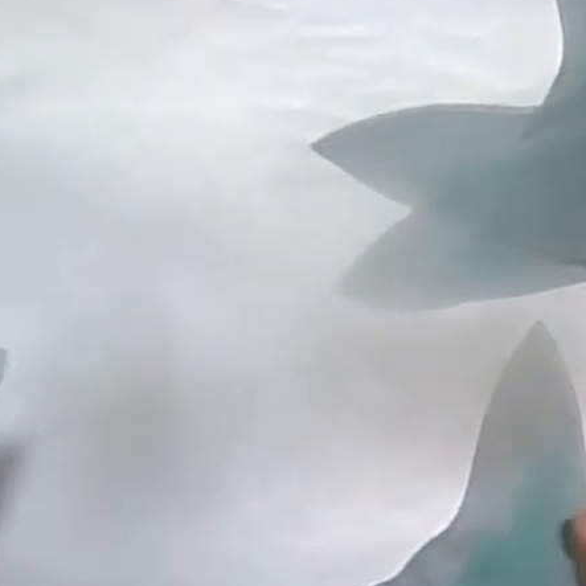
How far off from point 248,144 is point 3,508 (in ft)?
0.521

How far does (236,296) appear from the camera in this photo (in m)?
0.376

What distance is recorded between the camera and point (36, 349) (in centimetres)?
37.0

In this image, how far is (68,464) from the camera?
374mm

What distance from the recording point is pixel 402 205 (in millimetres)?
364

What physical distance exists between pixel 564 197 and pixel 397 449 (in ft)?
0.365

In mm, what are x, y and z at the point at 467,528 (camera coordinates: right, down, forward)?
(64, 86, 366)

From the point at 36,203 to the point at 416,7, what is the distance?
14.9 centimetres

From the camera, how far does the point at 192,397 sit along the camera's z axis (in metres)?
0.380

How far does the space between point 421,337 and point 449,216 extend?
0.151 feet

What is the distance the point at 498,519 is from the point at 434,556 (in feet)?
0.089

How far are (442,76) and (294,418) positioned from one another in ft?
0.449

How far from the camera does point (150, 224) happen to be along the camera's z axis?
0.367 meters

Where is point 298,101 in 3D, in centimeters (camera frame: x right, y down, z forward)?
(0.2, -6.7, 35.8)

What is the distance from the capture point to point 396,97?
35.9 cm

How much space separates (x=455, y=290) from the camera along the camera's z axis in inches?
14.45

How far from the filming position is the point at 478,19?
35.3cm

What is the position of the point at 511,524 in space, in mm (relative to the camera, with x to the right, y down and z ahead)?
(80, 85, 365)
